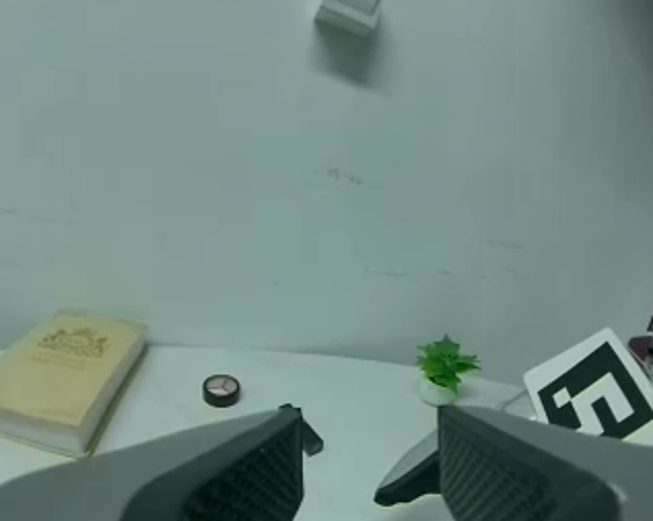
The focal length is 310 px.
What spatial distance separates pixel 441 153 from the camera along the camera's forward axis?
1.728ft

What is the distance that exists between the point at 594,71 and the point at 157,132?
103.4cm

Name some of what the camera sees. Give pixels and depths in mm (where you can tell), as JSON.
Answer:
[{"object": "small green plant", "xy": [445, 365], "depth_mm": 436}, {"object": "tan book", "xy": [56, 381]}, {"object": "small round pot", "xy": [221, 394], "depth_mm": 383}]

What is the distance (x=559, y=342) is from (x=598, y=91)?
2.636ft

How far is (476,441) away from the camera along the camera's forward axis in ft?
0.24

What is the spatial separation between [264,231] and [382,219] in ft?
0.65

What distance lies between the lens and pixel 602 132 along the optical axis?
0.65 meters

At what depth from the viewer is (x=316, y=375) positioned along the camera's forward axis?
489 millimetres

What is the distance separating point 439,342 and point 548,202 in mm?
494

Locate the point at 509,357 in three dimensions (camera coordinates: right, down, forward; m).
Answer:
(0.511, 0.278, 0.758)

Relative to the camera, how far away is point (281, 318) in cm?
52.5

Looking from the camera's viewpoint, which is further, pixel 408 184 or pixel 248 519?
pixel 408 184

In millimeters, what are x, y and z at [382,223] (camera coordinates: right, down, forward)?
(96, -65, 532)

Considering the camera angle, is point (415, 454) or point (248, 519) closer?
point (248, 519)

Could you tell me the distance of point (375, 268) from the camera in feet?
1.82

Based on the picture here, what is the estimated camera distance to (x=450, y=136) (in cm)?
52.2

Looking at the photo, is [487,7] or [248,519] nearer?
[248,519]

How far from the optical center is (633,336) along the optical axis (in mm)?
1142
